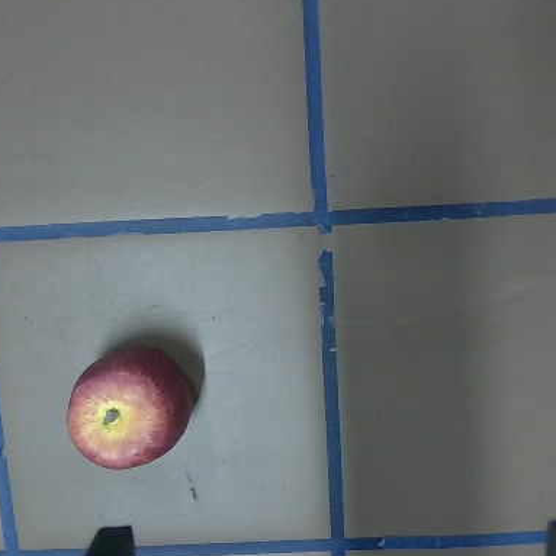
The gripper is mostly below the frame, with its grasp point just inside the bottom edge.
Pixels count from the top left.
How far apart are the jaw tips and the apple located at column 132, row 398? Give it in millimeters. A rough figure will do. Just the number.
273
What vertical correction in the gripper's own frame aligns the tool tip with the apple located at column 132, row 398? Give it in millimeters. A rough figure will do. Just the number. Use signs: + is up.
-34
